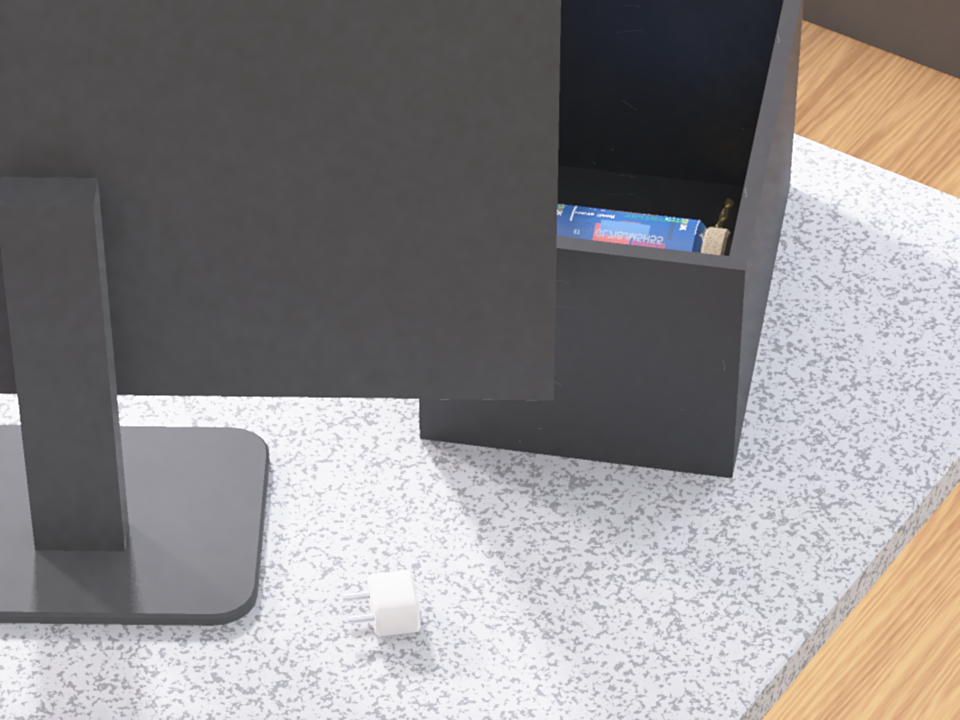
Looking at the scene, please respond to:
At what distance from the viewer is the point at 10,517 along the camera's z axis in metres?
2.218

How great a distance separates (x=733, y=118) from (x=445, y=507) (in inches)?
14.81

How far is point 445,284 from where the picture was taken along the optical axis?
2.086 m

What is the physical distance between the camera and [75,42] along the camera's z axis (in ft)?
6.483

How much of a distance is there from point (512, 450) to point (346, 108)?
1.153 ft

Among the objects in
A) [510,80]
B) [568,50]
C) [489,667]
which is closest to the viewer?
[510,80]

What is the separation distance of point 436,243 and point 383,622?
0.237 m

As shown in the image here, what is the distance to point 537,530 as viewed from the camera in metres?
2.224

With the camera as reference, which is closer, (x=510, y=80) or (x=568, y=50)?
(x=510, y=80)

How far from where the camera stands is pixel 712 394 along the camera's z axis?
221.6 centimetres

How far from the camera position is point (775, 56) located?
7.569 ft

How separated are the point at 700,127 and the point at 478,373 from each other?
0.388 metres

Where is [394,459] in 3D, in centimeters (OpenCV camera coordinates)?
(-5.4, 6.3, 227.2)

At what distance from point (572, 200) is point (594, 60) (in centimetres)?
10.0

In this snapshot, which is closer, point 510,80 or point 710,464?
point 510,80

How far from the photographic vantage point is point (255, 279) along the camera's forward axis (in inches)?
82.11

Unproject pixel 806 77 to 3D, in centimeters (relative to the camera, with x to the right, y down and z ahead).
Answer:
(34.9, -30.2, 385.7)

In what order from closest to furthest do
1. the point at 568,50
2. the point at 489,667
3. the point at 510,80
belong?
the point at 510,80 < the point at 489,667 < the point at 568,50

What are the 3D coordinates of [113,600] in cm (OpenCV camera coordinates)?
(-22.0, 14.4, 216.4)

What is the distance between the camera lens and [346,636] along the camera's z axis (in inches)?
84.86

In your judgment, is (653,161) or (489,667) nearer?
(489,667)

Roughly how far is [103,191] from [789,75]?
509mm

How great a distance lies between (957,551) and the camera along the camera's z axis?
3.312 meters
